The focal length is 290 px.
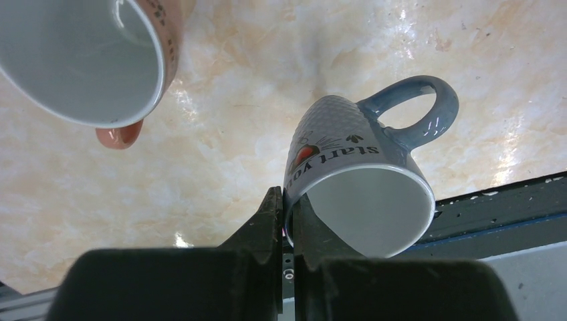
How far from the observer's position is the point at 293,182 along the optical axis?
12.4cm

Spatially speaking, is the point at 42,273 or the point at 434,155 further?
the point at 42,273

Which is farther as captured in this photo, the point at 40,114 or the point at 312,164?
the point at 40,114

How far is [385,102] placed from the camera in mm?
143

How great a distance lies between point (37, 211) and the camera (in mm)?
277

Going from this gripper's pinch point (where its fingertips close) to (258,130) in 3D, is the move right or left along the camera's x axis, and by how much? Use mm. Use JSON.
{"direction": "left", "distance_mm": 25}

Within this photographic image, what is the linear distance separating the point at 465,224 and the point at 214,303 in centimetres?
37.6

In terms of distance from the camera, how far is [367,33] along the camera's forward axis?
202 mm

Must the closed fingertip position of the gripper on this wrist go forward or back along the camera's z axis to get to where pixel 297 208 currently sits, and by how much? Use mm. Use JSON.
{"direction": "back", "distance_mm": 37}

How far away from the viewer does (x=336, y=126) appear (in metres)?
0.138

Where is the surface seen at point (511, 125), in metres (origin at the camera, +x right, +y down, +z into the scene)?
(0.202, -0.032, 0.258)

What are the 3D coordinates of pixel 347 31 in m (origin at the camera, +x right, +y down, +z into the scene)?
(0.041, -0.090, 0.200)

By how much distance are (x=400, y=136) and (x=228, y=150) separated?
0.159m

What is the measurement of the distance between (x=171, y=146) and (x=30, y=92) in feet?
0.405

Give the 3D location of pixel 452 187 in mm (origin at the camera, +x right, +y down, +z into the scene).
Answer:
(171, 28, 299)

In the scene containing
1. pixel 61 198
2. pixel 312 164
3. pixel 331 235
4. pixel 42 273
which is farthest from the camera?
pixel 42 273

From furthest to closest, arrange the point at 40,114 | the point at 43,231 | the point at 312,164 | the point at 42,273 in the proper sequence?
1. the point at 42,273
2. the point at 43,231
3. the point at 40,114
4. the point at 312,164

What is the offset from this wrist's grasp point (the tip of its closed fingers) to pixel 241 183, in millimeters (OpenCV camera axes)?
(-45, 3, 126)

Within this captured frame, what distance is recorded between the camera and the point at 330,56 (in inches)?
8.27

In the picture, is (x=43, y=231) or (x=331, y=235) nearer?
(x=331, y=235)

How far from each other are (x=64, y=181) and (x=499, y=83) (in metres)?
0.384

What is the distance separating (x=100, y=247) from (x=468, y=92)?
396 millimetres

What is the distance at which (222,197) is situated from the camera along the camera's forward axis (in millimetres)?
284

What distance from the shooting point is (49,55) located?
13.3 centimetres

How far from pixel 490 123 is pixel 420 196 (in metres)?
0.182

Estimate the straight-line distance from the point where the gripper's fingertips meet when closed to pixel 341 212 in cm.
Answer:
3.3

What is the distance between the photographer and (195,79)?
21.3cm
